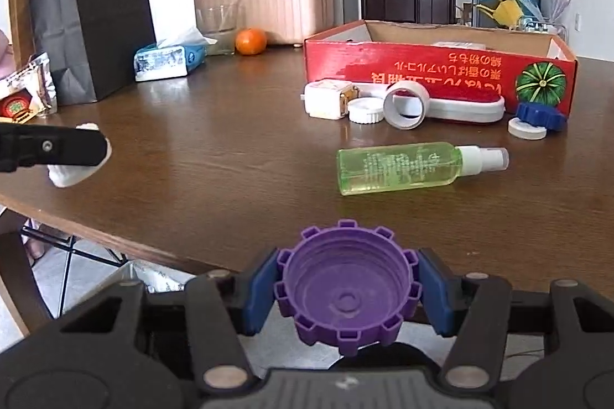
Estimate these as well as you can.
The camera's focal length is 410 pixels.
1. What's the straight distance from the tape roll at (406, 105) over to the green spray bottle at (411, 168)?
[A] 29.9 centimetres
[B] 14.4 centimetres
B
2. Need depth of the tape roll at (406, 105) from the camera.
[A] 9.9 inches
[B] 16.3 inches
B
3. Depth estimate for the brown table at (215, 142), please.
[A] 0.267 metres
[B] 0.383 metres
B
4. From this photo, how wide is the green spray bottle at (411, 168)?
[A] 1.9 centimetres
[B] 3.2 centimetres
B
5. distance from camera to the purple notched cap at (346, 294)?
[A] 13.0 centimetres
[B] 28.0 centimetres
A
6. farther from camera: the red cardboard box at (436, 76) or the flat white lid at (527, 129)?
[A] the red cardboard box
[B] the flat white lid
A
